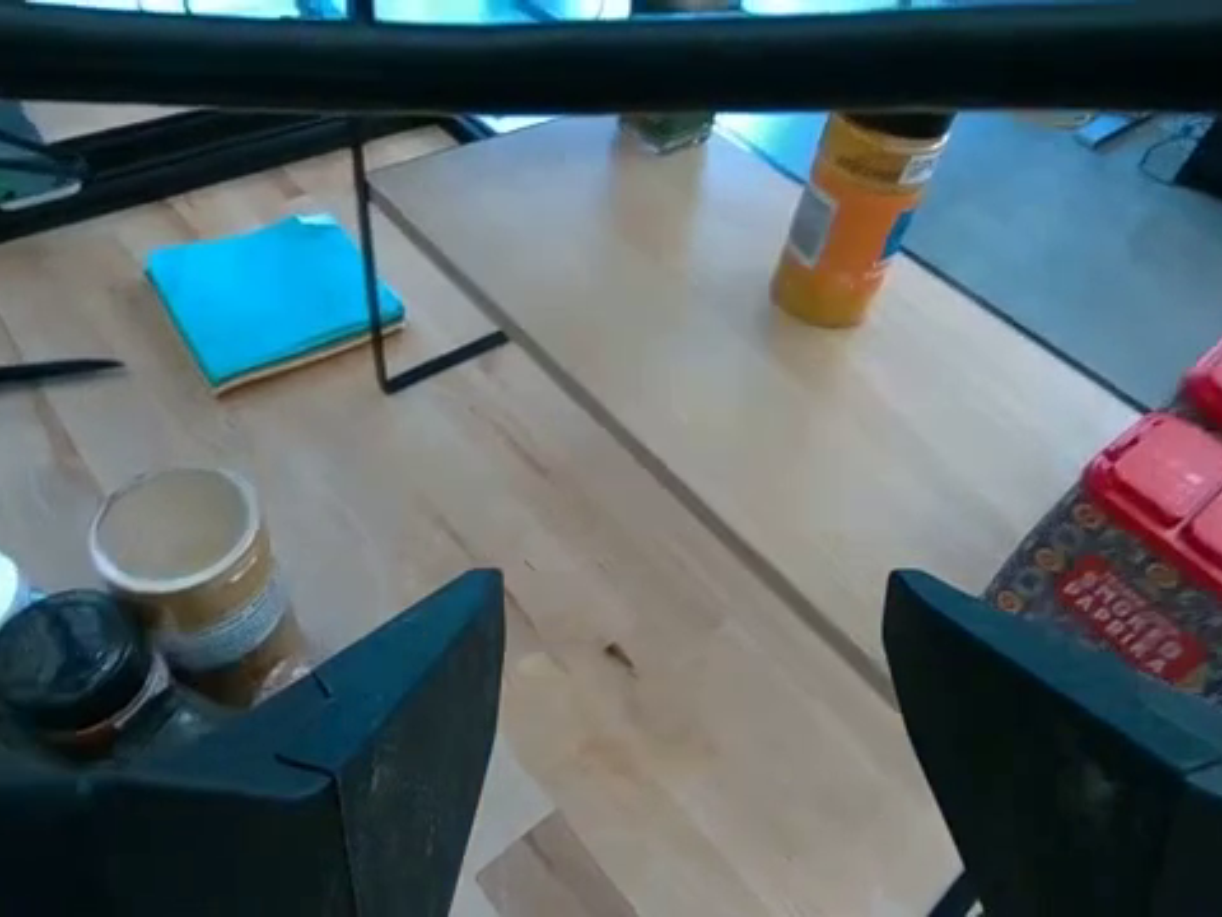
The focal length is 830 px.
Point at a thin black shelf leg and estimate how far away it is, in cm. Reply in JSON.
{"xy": [398, 380], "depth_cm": 51.6}
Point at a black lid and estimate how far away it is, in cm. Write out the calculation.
Position in the image: (72, 653)
Edge pixels: (29, 609), (106, 716)
Apparent size = sqrt((106 - 29)**2 + (716 - 609)**2) = 132 px
Actual size ~ 4.6 cm
Depth = focal length * actual size / apparent size = 830 * 4.6 / 132 = 28.9 cm
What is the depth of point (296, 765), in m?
0.059
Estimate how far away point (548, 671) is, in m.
0.405
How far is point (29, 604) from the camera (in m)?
0.281
